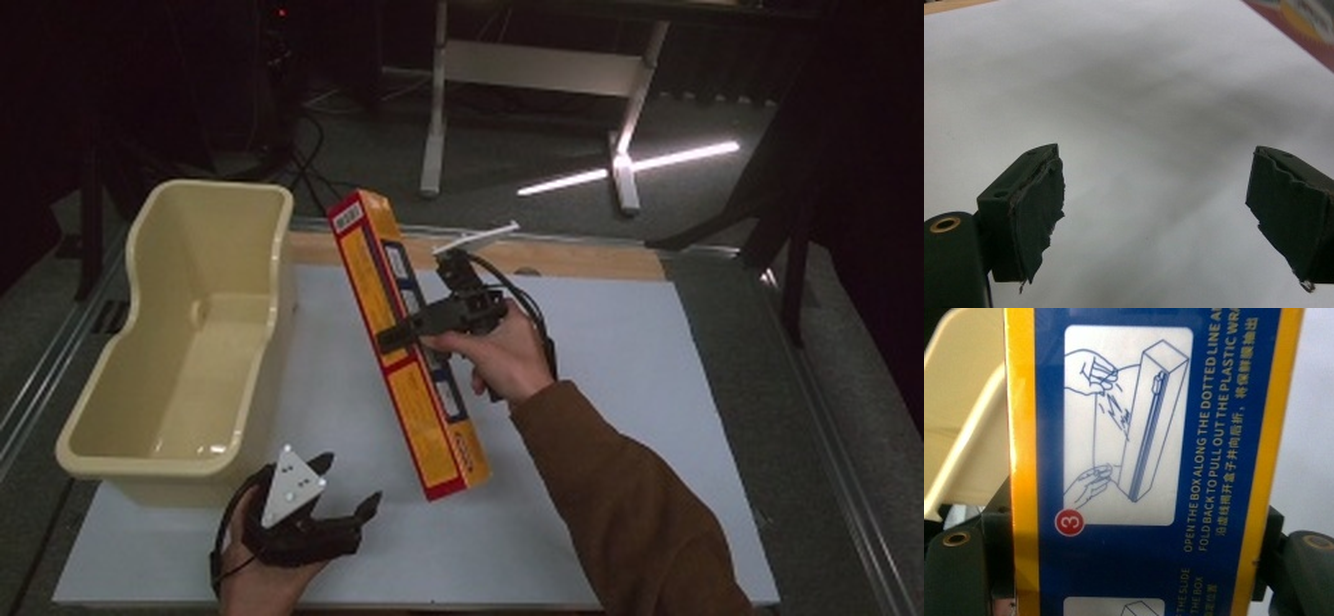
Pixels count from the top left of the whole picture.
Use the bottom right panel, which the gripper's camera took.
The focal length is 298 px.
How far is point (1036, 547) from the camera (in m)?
0.07
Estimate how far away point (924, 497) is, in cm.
28.7
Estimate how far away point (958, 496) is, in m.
0.26
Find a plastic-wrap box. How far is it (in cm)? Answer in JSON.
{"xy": [1154, 478], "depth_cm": 6.2}
